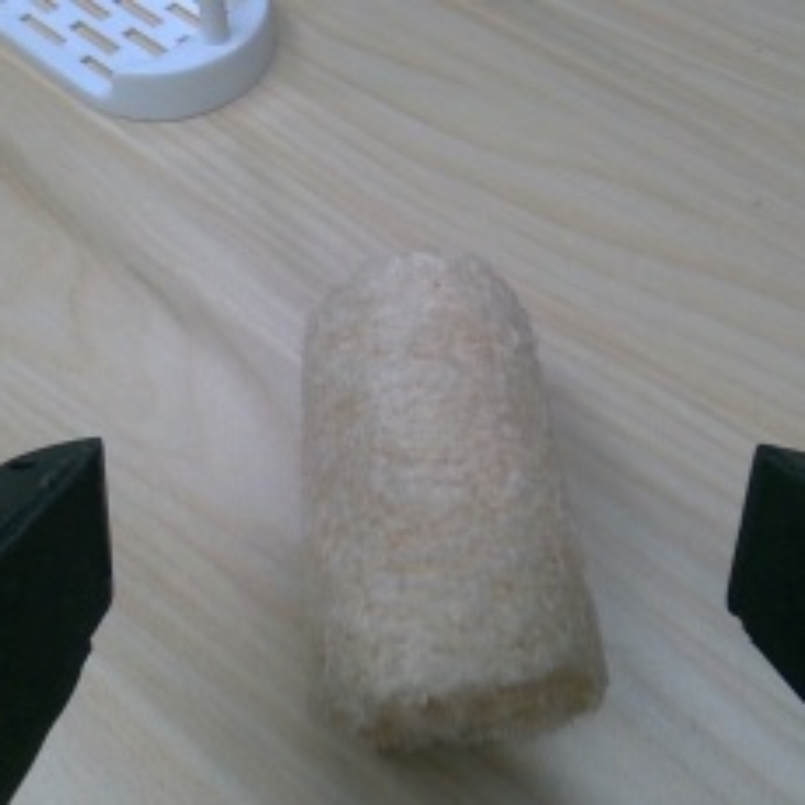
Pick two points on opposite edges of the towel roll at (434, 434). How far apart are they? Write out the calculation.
True size ≈ 8.6 cm
Edge pixels: (417, 252), (463, 743)
Size in pixels = √((463 - 417)² + (743 - 252)²) = 493 px
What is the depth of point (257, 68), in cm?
23.2
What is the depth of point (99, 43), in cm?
24.3
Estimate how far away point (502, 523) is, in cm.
11.7
